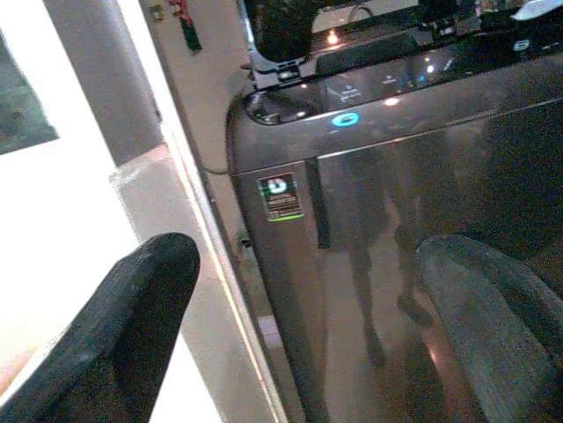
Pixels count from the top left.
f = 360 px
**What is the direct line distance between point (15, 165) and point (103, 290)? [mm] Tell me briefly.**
Going straight from point (15, 165) to point (103, 290) covers 276 mm.

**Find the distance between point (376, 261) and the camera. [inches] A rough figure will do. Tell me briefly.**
The range from the camera to point (376, 261) is 18 in.

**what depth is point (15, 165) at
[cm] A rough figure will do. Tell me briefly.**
The range from the camera to point (15, 165) is 28 cm.

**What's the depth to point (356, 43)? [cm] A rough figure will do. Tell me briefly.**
Seen from the camera, point (356, 43) lies at a depth of 71 cm.

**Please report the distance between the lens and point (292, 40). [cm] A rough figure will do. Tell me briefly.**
From where the picture was taken, point (292, 40) is about 69 cm away.

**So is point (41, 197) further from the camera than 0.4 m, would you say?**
No

